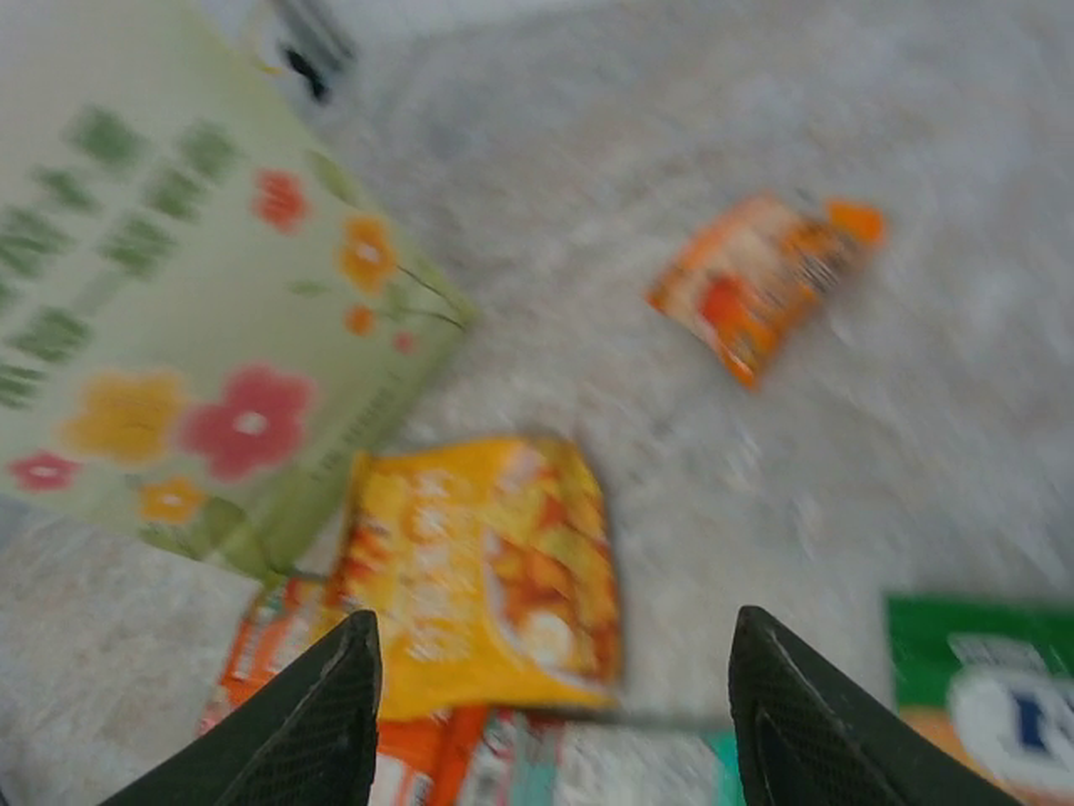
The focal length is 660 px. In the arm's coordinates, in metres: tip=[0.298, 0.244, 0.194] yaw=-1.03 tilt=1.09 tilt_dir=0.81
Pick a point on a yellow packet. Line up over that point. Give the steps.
Yellow packet: at (487, 571)
Spot straight below the gripper: (792, 750)
Offset right in the picture ~ -0.112 m
Offset up in the picture ~ 0.074 m
Picture right, in the arm's axes = (cos(yaw), sin(yaw)) = (cos(-1.03), sin(-1.03)) = (0.515, -0.857)
Picture up, in the arm's axes = (-sin(yaw), cos(yaw)) = (0.857, 0.515)
Move = offset right * picture right + offset up * picture up = -0.112 * (0.515, -0.857) + 0.074 * (0.857, 0.515) = (0.006, 0.134) m
Goal = tip + move = (0.298, 0.244) + (0.006, 0.134) = (0.304, 0.378) m
Length of the move = sqrt(0.006**2 + 0.134**2) = 0.134 m
Lined up to begin with (within 0.02 m)? 0.134 >= 0.02, so no
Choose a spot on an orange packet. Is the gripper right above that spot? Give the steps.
Orange packet: at (764, 277)
Spot straight below the gripper: (792, 750)
Offset right in the picture ~ 0.029 m, after correcting for the viewing angle (in raw pixels, the point is left of the landing spot)
Offset up in the picture ~ 0.195 m
Picture right, in the arm's axes = (cos(yaw), sin(yaw)) = (cos(-1.03), sin(-1.03)) = (0.515, -0.857)
Picture up, in the arm's axes = (-sin(yaw), cos(yaw)) = (0.857, 0.515)
Move = offset right * picture right + offset up * picture up = 0.029 * (0.515, -0.857) + 0.195 * (0.857, 0.515) = (0.182, 0.076) m
Goal = tip + move = (0.298, 0.244) + (0.182, 0.076) = (0.480, 0.320) m
Length of the move = sqrt(0.182**2 + 0.076**2) = 0.197 m
Lined up (within 0.02 m)? 0.197 >= 0.02, so no
